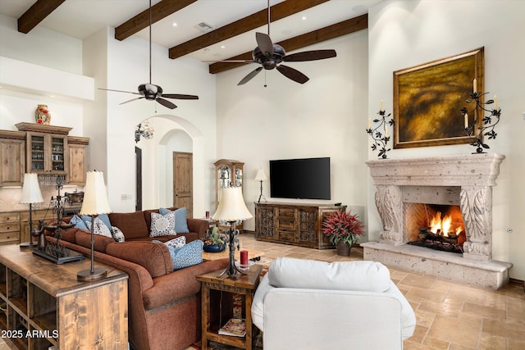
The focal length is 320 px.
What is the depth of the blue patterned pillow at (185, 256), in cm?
260.7
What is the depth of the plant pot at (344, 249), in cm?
559.0
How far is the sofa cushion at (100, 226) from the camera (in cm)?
433.4
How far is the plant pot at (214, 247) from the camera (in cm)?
412.5
